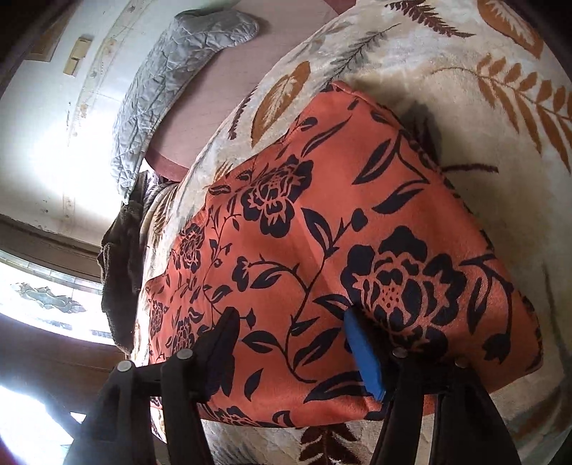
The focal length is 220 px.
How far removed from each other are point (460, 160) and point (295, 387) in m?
0.166

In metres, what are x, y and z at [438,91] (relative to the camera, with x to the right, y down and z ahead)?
(0.115, -0.125, 0.106)

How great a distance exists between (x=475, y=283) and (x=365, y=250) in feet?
0.181

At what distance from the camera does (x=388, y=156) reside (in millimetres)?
98

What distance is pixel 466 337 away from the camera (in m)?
0.061

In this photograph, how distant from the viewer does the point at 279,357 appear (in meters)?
0.124

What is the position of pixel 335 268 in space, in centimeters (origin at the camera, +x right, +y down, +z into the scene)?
(2.5, 0.9, 11.7)

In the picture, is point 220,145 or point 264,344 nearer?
point 264,344

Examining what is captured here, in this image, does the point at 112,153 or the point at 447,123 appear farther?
the point at 112,153

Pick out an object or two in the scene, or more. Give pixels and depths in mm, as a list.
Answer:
- cloth (322, 222): 126 mm

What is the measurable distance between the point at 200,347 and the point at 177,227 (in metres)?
0.434

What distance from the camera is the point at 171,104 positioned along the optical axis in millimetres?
387

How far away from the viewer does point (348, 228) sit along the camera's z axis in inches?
4.39

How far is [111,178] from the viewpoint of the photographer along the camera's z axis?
0.498m

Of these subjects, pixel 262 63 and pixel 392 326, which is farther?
pixel 262 63

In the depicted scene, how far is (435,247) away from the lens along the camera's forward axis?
76 mm

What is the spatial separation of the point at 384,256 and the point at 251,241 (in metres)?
0.108

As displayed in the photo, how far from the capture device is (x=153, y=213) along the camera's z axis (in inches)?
24.83
